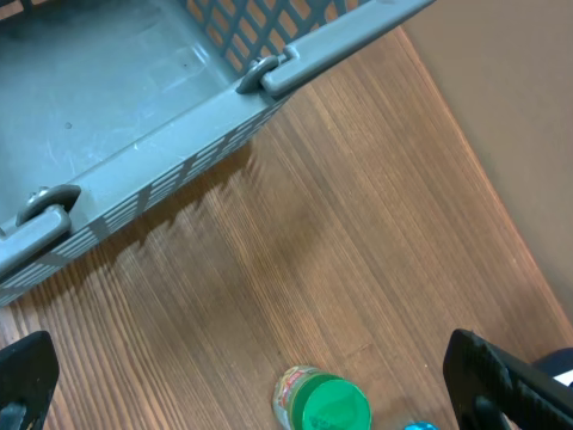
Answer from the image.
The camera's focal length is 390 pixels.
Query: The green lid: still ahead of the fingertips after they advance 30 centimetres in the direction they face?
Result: No.
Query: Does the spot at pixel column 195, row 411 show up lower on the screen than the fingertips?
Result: Yes.
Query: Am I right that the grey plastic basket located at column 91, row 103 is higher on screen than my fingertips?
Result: Yes.
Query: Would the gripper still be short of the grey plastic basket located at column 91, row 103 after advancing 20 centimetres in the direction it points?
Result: Yes.
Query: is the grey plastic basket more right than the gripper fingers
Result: No.
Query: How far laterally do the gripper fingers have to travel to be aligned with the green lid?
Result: Right by 7.5 centimetres.
